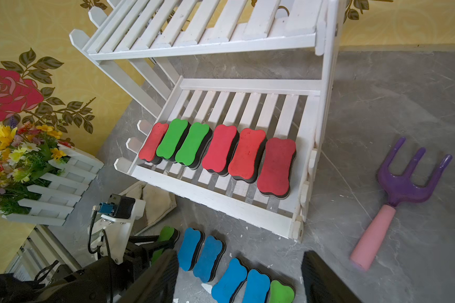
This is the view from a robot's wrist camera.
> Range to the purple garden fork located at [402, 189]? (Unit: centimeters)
roughly 28.8 cm
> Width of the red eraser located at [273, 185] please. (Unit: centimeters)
roughly 3.4 cm
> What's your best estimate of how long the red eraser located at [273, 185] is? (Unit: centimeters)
roughly 6.9 cm
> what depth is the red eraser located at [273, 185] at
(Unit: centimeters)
roughly 21.3 cm
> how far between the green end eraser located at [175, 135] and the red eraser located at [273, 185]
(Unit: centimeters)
roughly 18.4 cm
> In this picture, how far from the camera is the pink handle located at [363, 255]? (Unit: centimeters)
roughly 26.2 cm
